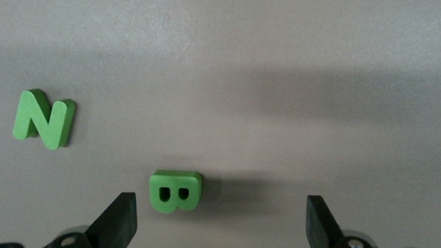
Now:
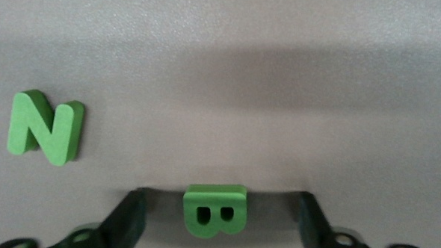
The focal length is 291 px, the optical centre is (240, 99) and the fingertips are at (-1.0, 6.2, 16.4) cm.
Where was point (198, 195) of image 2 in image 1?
[161, 178]
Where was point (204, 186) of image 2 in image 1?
[167, 171]
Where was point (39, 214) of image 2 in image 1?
[34, 190]
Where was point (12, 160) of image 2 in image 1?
[15, 144]
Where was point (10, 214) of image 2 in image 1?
[11, 189]
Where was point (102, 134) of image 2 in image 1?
[88, 126]
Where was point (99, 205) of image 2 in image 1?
[84, 183]
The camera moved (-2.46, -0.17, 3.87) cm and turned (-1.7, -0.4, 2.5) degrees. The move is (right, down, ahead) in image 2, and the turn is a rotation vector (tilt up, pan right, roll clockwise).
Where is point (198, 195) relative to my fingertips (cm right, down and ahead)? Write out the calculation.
In image 1: (161, 178)
Lens distortion: small
Without the rotation = (161, 178) rotated by (1.7, 0.4, -2.5) degrees = (167, 172)
Shift in x = 167 - 198 = -31 px
Pixels from centre = 167 - 240 = -73 px
Depth = (focal length · move right - pixels from centre · move ahead) / shift = (291 · (-2.46) - (-73) · 3.87) / (-31) = (-715.86 - (-282.51)) / (-31) = -433.35 / (-31) = 14.0 cm
Right of the camera = (x - centre x) · depth / focal length = (198 - 240) · 14.0 / 291 = -2.0 cm
Down from the camera = (y - centre y) · depth / focal length = (195 - 99) · 14.0 / 291 = 4.6 cm
From the fingertips = (right, down, depth) - fingertips = (-2.0, 4.6, 14.0) - (-1.0, 6.2, 16.4) = (-1.0, -1.6, -2.4) cm
Would the fingertips close on that exact spot? maybe
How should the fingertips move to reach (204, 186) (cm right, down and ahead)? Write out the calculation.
In image 1: (167, 171)
Lens distortion: small
Without the rotation = (167, 171) rotated by (1.7, 0.4, -2.5) degrees = (173, 165)
Shift in x = 173 - 204 = -31 px
Pixels from centre = 173 - 240 = -67 px
Depth = (focal length · move right - pixels from centre · move ahead) / shift = (291 · (-2.46) - (-67) · 3.87) / (-31) = (-715.86 - (-259.29)) / (-31) = -456.57 / (-31) = 14.7 cm
Right of the camera = (x - centre x) · depth / focal length = (204 - 240) · 14.7 / 291 = -1.8 cm
Down from the camera = (y - centre y) · depth / focal length = (186 - 99) · 14.7 / 291 = 4.4 cm
From the fingertips = (right, down, depth) - fingertips = (-1.8, 4.4, 14.7) - (-1.0, 6.2, 16.4) = (-0.8, -1.8, -1.7) cm
Would the fingertips close on that exact spot? no
